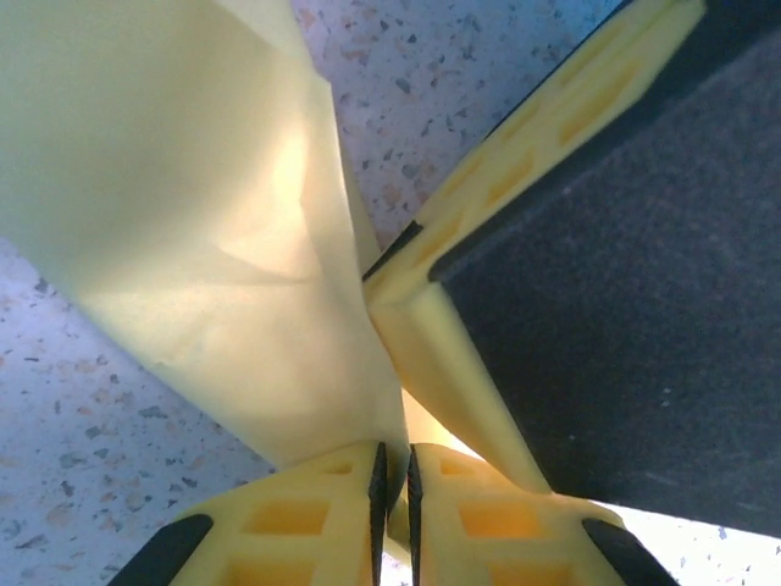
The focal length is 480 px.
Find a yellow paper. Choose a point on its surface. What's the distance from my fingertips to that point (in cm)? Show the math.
Where the fingertips would meet: pixel (396, 466), depth: about 9.3 cm
Yellow paper: pixel (175, 192), depth: about 8.2 cm
Ahead = object depth - fingertip depth = 8.2 - 9.3 = -1.1 cm
Right of the fingertips: about -3.9 cm
Down from the fingertips: about -5.2 cm
Straight-line distance = sqrt(ahead^2 + right^2 + down^2) = sqrt((-1.1)^2 + (-3.9)^2 + (-5.2)^2) = 6.6 cm
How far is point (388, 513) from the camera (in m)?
0.091
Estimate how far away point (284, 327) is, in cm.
9.0
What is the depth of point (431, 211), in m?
0.078
